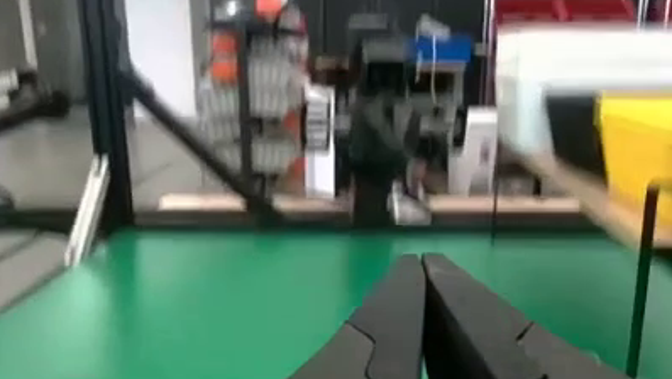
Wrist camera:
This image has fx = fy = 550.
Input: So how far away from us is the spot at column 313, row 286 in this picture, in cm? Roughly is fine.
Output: 59
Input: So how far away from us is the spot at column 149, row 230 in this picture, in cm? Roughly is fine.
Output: 77
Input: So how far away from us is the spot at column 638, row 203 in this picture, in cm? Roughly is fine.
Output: 36
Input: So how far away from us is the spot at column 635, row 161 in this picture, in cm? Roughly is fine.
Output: 36
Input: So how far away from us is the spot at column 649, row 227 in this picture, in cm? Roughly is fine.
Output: 31
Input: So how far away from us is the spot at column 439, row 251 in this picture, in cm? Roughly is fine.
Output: 68
